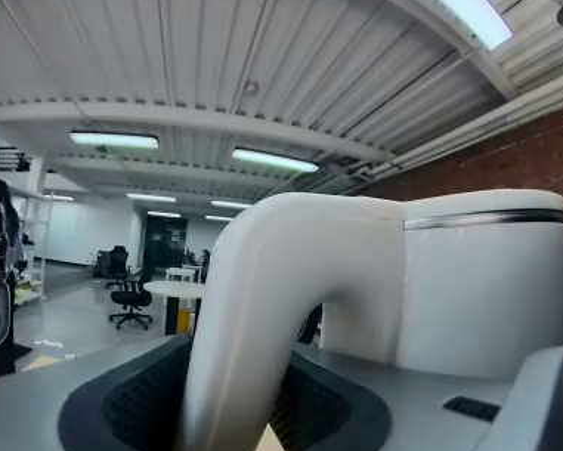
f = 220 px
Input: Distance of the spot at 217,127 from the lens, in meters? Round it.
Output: About 2.36m from the camera.
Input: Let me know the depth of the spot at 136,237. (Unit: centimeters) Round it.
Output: The spot at 136,237 sits about 416cm away.
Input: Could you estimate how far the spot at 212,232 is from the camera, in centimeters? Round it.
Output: 496cm.
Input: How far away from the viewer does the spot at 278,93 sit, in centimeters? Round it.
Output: I'd estimate 212cm.
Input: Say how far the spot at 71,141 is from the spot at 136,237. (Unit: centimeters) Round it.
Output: Close to 242cm.
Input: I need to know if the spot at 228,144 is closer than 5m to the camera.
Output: yes
